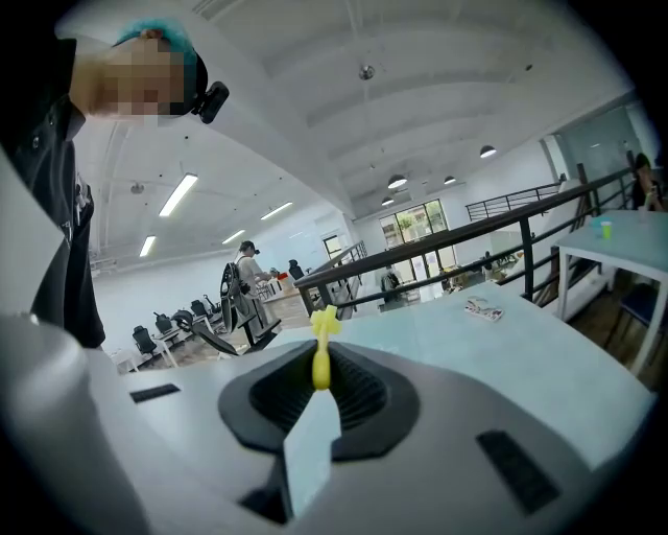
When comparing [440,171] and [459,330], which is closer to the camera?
[459,330]

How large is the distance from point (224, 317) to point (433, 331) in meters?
2.28

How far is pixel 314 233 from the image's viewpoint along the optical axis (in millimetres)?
5469

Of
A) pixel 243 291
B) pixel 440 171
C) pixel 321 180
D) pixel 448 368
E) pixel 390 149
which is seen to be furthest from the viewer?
pixel 440 171

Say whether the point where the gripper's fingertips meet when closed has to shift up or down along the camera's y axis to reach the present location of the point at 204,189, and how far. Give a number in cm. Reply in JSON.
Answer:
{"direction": "up", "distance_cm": 193.6}

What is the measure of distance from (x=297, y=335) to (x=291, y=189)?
17.300 ft

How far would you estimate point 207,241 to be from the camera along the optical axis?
5181mm

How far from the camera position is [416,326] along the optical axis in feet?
1.76

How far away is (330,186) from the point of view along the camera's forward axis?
3001mm

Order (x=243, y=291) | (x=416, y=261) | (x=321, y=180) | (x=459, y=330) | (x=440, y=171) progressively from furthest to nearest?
1. (x=416, y=261)
2. (x=440, y=171)
3. (x=321, y=180)
4. (x=243, y=291)
5. (x=459, y=330)

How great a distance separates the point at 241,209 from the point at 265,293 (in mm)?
3137

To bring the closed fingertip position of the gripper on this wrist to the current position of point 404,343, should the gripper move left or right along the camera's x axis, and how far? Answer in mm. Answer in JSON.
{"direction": "right", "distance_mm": 280}

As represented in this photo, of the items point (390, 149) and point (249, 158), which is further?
point (390, 149)

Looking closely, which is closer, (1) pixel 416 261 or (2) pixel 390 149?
(2) pixel 390 149

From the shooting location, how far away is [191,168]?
2.24 meters

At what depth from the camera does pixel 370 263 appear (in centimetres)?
86.9

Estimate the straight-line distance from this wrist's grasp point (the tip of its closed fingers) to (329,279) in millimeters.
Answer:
850

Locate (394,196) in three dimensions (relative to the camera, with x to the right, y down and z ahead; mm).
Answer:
(2860, -2937, 5976)

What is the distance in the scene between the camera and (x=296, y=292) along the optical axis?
221.1 centimetres

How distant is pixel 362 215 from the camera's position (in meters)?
6.41

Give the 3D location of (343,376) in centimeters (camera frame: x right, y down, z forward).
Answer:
(1.1, 6.4, 8.1)

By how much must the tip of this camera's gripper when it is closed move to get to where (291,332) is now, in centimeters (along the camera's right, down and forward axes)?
(-19.9, 34.5, 79.0)

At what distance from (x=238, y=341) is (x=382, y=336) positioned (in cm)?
364.6

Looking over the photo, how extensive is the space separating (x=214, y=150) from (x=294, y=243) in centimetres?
377.3

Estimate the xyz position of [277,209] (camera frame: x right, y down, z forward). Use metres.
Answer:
(-1.542, -1.818, 4.698)

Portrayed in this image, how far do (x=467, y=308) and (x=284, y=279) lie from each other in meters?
2.28

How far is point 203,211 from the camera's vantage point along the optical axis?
382.4 cm
